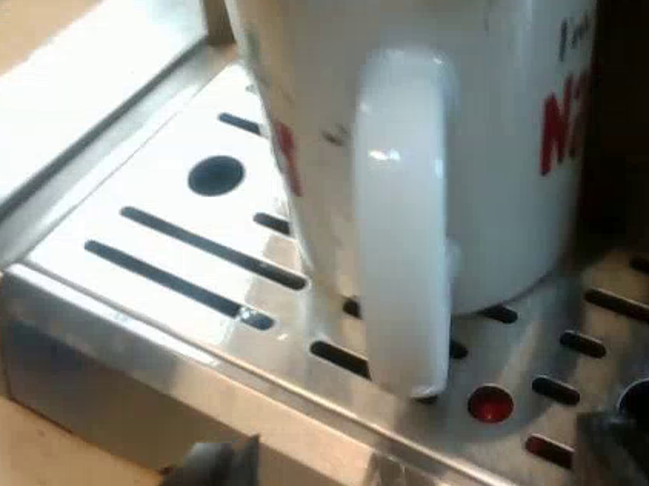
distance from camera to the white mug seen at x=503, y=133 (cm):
18.6
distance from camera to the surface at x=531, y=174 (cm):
20.0
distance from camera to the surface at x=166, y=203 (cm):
27.1
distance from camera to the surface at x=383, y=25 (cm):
16.6
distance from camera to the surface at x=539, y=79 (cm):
18.1
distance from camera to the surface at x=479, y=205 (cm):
19.9
